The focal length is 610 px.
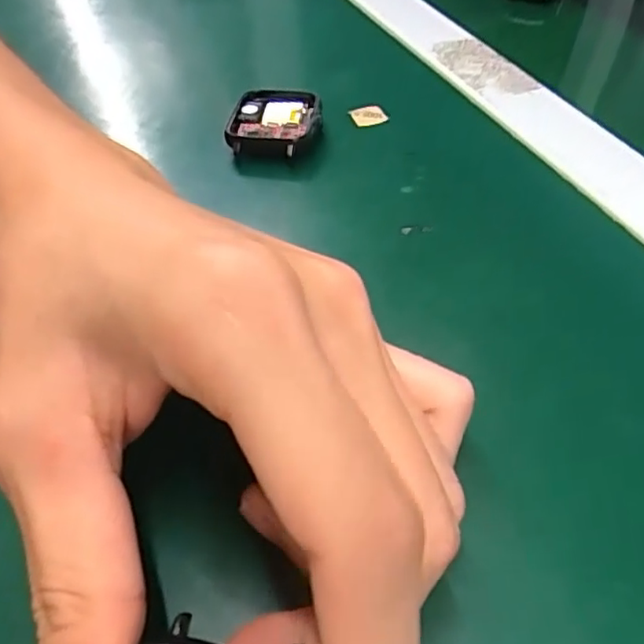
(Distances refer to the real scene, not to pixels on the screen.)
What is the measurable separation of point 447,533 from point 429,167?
17.6 centimetres

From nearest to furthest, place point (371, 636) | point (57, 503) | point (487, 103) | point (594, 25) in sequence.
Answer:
point (371, 636), point (57, 503), point (487, 103), point (594, 25)

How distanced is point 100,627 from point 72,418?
0.038 meters

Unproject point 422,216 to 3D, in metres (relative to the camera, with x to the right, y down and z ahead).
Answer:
(0.038, -0.040, 0.232)

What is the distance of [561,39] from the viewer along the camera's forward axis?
75.2 cm

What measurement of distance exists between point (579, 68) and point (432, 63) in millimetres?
586

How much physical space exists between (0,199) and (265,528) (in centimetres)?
10.8

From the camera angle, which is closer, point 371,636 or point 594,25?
point 371,636

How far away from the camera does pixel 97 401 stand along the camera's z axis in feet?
0.409

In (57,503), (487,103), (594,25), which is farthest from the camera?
(594,25)

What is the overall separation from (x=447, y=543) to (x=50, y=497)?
0.242ft

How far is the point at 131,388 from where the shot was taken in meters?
0.120

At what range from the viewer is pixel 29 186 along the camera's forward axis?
161mm

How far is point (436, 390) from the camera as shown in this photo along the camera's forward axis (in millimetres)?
150

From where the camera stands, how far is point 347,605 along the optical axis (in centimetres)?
9.1

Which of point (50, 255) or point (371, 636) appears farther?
point (50, 255)

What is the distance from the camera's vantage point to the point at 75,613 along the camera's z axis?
105mm

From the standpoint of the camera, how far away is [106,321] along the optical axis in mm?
120

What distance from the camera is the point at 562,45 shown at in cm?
75.8

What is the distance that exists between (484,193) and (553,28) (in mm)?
621

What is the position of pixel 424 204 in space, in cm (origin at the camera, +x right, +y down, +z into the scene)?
(4.0, -4.5, 23.6)

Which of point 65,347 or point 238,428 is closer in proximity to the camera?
point 238,428

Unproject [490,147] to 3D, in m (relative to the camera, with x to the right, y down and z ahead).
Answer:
(0.071, -0.074, 0.256)
